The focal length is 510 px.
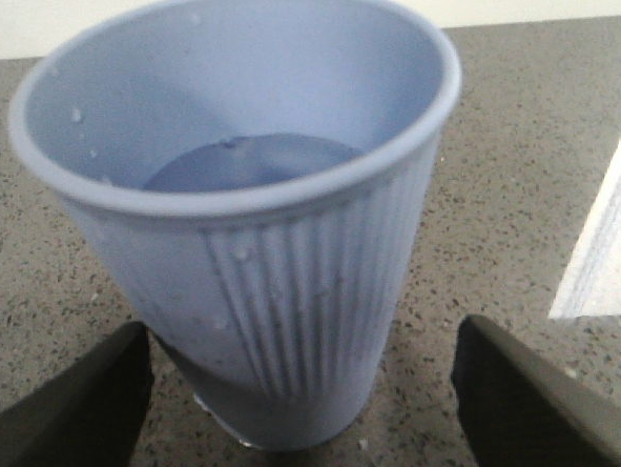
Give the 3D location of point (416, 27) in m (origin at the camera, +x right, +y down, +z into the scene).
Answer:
(0.019, -0.037, 0.093)

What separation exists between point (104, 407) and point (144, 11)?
7.8 centimetres

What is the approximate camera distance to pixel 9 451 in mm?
68

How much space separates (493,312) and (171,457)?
114 mm

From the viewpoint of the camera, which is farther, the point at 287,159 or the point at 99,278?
the point at 99,278

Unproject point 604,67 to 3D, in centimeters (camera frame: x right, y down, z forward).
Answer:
(17.1, -9.6, 29.8)

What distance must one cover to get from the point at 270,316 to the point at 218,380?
0.029m

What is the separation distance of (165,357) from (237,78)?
0.331ft

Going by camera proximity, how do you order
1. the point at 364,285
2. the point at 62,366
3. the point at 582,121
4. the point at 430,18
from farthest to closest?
the point at 430,18
the point at 582,121
the point at 62,366
the point at 364,285

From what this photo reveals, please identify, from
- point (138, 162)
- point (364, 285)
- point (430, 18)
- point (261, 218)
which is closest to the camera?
point (261, 218)

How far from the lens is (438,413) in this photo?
0.157 meters

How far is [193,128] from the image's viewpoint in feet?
0.410

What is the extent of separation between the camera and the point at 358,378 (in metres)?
0.124

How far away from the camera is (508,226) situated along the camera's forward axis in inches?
8.36

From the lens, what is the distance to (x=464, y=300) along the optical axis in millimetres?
187

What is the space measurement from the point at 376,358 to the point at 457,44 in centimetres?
26.3

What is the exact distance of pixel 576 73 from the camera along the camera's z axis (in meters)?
0.295

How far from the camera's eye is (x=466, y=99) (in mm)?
285

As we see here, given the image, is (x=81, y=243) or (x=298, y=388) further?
(x=81, y=243)

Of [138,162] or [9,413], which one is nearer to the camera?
[9,413]

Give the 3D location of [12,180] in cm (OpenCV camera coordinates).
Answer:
(-14.9, -2.7, 25.8)

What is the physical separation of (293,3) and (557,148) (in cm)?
18.5

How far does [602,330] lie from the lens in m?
0.175
